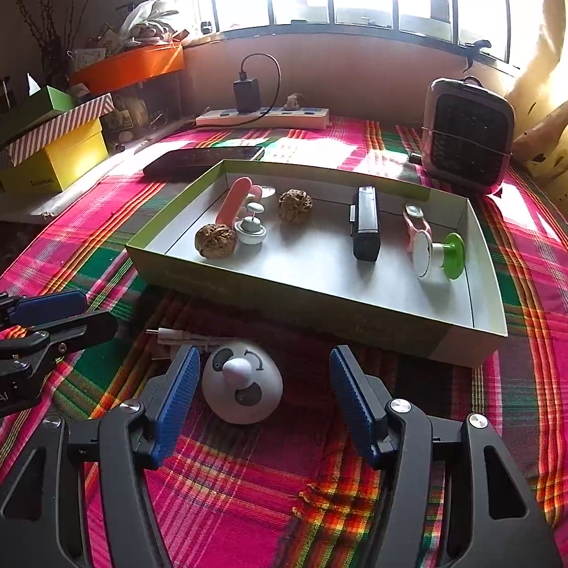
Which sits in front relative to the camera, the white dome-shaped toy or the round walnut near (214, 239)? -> the white dome-shaped toy
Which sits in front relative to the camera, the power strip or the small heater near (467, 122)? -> the small heater
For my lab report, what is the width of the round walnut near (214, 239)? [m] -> 0.030m
